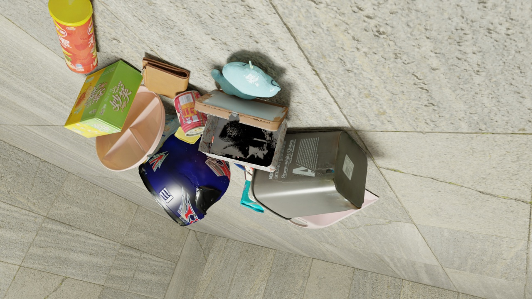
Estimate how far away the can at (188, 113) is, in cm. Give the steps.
Endpoints: (185, 91), (197, 135)
Actual span ≈ 10.8 cm
Span in pixels = √((197 - 185)² + (135 - 91)²) = 46 px
Focal length ≈ 380 px
Depth = focal length · actual span / span in pixels = 380 · 10.8 / 46 = 89.2 cm
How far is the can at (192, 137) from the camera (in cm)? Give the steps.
Endpoints: (174, 134), (201, 135)
Actual span ≈ 6.9 cm
Span in pixels = √((201 - 174)² + (135 - 134)²) = 27 px
Depth = focal length · actual span / span in pixels = 380 · 6.9 / 27 = 97.1 cm
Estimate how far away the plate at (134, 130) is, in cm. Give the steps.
Endpoints: (160, 97), (102, 165)
Actual span ≈ 22.3 cm
Span in pixels = √((160 - 102)² + (165 - 97)²) = 89 px
Depth = focal length · actual span / span in pixels = 380 · 22.3 / 89 = 95.2 cm
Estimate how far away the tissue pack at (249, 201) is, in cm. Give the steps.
Endpoints: (246, 179), (261, 212)
Actual span ≈ 13.0 cm
Span in pixels = √((261 - 246)² + (212 - 179)²) = 36 px
Depth = focal length · actual span / span in pixels = 380 · 13.0 / 36 = 137.2 cm
